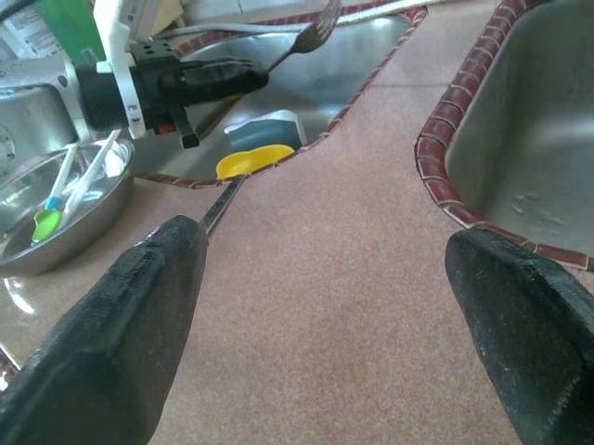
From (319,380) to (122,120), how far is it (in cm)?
22.8

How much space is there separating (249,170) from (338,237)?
31.8 centimetres

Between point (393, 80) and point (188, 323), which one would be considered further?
point (393, 80)

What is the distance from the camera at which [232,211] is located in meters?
0.227

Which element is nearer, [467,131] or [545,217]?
[467,131]

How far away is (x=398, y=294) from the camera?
149 mm

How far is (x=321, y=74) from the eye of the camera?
53.7 centimetres

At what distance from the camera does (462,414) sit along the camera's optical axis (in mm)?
113

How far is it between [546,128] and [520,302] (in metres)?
0.406

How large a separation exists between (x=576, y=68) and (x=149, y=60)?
15.16 inches

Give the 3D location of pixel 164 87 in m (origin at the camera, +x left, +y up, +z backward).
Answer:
(0.093, 0.092, -0.265)

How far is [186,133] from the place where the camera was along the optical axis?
26.2 centimetres

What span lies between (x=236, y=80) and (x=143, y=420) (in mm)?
273

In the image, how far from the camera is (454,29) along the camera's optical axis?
12.07 inches

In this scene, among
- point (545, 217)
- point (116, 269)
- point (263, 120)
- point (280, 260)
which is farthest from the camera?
point (263, 120)

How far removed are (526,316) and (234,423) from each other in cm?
10.9

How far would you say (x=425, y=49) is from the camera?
29.7cm

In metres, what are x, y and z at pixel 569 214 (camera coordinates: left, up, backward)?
(-0.246, 0.002, -0.332)

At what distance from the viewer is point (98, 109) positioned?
256 mm

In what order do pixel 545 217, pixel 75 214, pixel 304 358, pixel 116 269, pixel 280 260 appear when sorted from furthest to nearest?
pixel 545 217, pixel 75 214, pixel 280 260, pixel 304 358, pixel 116 269

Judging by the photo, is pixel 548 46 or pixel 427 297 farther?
pixel 548 46

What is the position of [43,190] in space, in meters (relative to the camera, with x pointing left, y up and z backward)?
(0.197, 0.021, -0.291)

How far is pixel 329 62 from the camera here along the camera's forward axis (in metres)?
0.517
